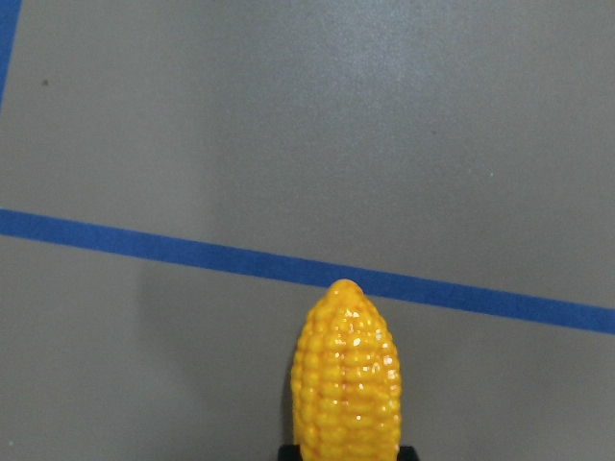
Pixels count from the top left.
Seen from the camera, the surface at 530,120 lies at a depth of 7.0in.
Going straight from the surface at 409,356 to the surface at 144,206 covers 4.7in.
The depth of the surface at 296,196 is 6.9in.
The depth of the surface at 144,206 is 6.9in.
